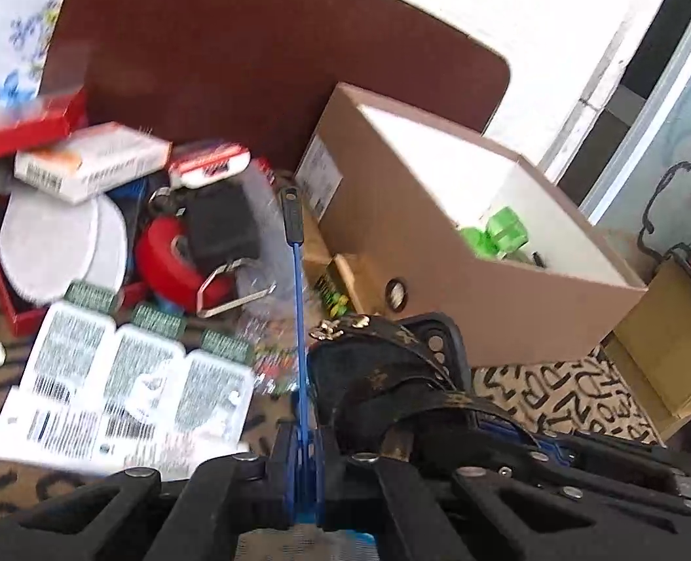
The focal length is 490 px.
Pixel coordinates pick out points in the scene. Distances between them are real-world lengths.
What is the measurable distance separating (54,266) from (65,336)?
50mm

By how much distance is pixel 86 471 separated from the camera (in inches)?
7.85

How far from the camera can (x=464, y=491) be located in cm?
8.3

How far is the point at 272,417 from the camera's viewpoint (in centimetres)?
28.2

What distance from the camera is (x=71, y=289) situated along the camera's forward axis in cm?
24.9

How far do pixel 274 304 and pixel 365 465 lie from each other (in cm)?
22.3

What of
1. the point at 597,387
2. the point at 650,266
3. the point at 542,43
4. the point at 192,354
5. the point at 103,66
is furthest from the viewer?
the point at 650,266

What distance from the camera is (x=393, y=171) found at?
1.189ft

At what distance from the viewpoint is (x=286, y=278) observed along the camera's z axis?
31.5 cm

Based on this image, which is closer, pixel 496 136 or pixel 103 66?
pixel 103 66

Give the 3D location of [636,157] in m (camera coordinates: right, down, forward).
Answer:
(0.531, -0.231, 0.753)

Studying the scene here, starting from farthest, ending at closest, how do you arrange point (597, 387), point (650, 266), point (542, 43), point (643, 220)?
point (650, 266) → point (643, 220) → point (542, 43) → point (597, 387)

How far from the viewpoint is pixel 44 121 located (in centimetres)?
26.1

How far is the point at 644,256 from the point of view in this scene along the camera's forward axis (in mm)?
1069

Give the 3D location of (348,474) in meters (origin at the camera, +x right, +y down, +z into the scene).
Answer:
(0.001, 0.040, 0.096)

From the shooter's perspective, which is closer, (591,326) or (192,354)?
(192,354)

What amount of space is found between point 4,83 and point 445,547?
46.0 cm

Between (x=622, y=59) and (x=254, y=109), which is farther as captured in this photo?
(x=622, y=59)

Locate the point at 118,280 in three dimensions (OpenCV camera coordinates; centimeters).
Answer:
(-13.4, -0.2, 26.7)

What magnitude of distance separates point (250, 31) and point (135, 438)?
358mm

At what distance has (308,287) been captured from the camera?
0.359 metres

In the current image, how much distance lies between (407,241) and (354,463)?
258mm

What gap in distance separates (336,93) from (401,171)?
0.144m
